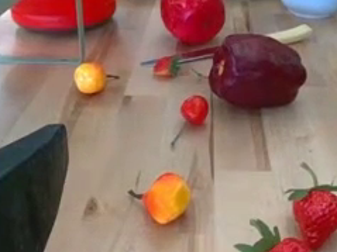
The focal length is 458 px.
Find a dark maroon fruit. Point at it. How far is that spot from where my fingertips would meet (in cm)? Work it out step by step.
Where the fingertips would meet: at (228, 145), depth ≈ 11.0 cm
Dark maroon fruit: at (260, 72), depth ≈ 41.7 cm
Ahead = object depth − fingertip depth = 41.7 − 11.0 = 30.7 cm
Right of the fingertips ≈ 5.8 cm
Down from the fingertips ≈ -1.3 cm
Distance = √(ahead² + right² + down²) = √(30.7² + 5.8² + (-1.3)²) = 31.3 cm
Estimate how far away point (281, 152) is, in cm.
37.1
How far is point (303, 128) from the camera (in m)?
0.40
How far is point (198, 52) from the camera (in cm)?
53.7
